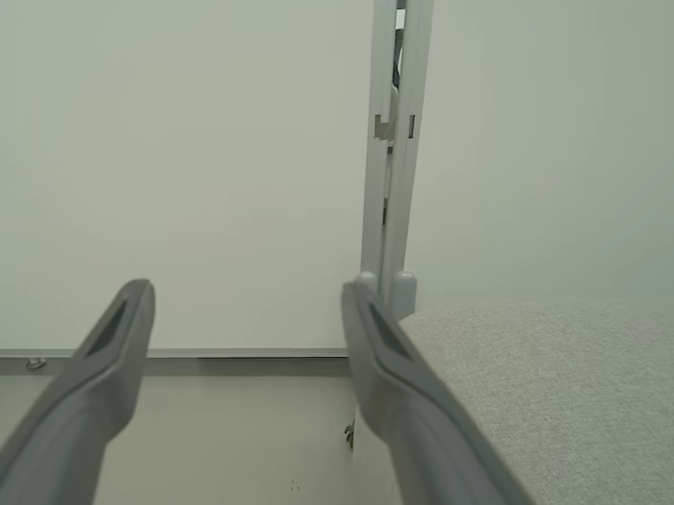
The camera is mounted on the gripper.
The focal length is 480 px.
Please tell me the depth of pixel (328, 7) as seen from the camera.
691 millimetres.
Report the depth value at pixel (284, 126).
745 millimetres.
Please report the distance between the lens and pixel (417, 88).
749 millimetres.
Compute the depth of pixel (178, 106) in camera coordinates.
708 millimetres.
